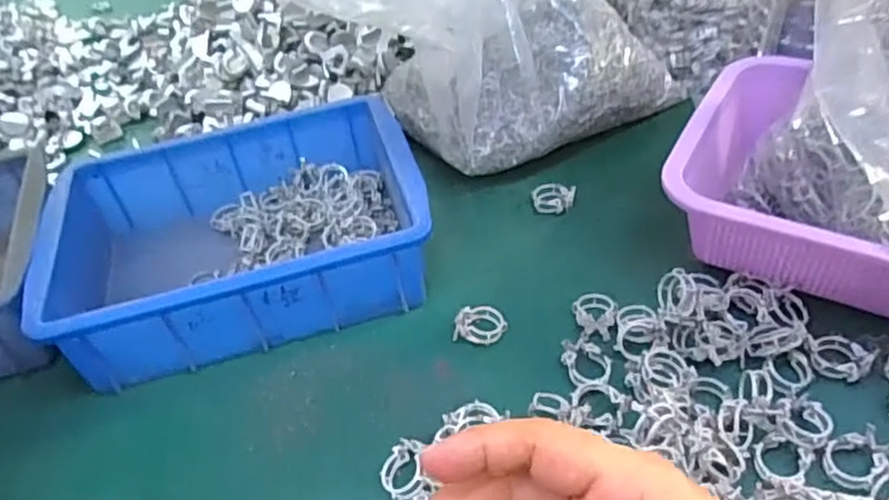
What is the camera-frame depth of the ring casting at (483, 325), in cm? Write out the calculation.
Edges: (453, 325), (508, 325)
Real size parallel to the image plane: about 3.5 cm
Apparent size = 508 - 453 = 55 px
Focal length: about 670 px
Distance = focal length * real size / apparent size = 670 * 3.5 / 55 = 42.6 cm
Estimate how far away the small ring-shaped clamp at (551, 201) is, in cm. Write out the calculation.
Edges: (531, 197), (575, 197)
Real size parallel to the image plane: about 3.4 cm
Apparent size = 575 - 531 = 44 px
Distance = focal length * real size / apparent size = 670 * 3.4 / 44 = 51.8 cm
